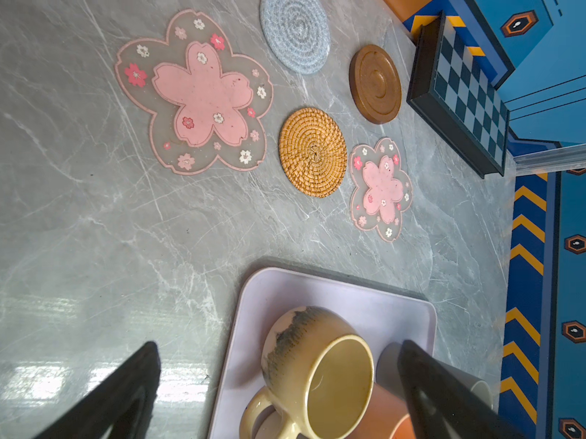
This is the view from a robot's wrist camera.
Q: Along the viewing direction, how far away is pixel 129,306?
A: The camera is 20.8 cm from pixel 129,306.
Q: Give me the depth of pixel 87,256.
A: 19.2 cm or so.
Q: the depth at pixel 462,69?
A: 47.3 cm.
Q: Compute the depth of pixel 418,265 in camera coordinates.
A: 44.8 cm from the camera.
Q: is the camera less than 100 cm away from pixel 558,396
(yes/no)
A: yes
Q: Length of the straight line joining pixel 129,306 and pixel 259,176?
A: Estimated: 17.0 cm.
